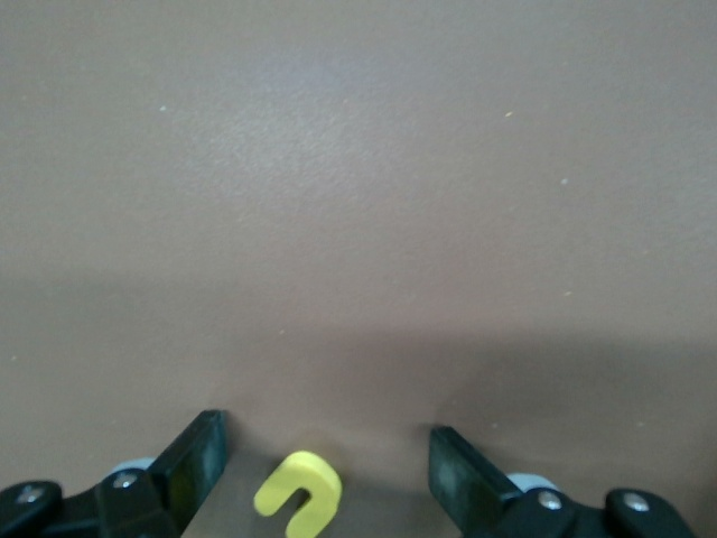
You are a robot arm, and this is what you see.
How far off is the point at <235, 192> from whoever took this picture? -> 146 mm.
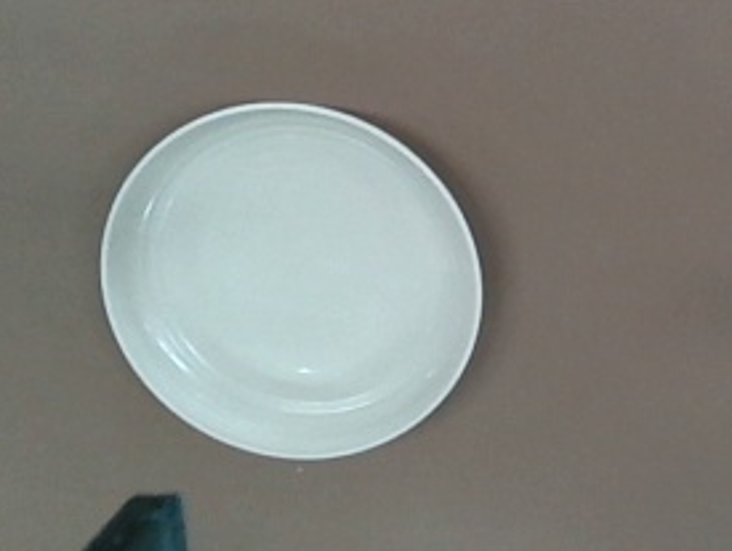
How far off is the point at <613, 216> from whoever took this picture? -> 531 mm.
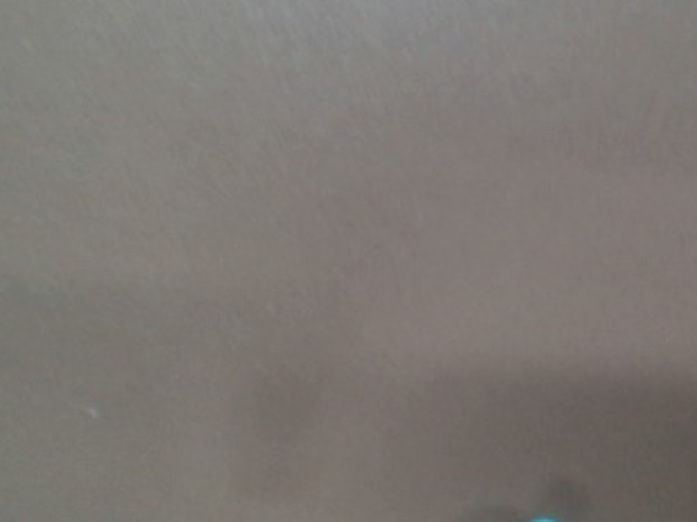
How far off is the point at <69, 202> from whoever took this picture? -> 173 mm.
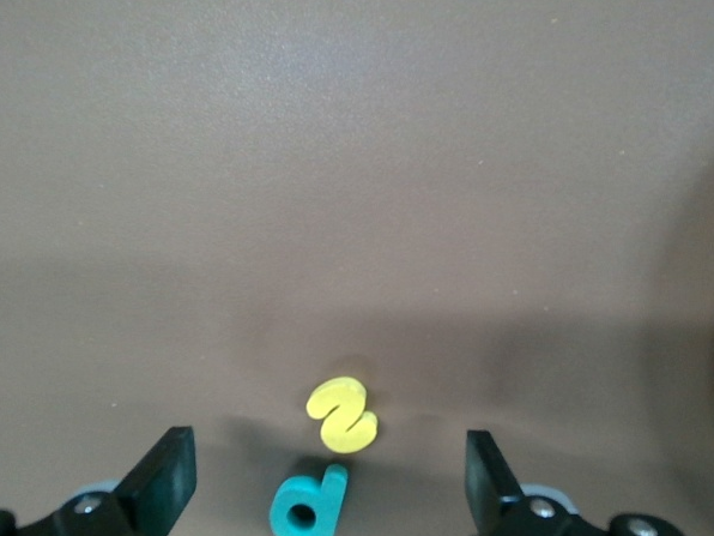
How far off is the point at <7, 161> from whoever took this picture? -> 170 mm.
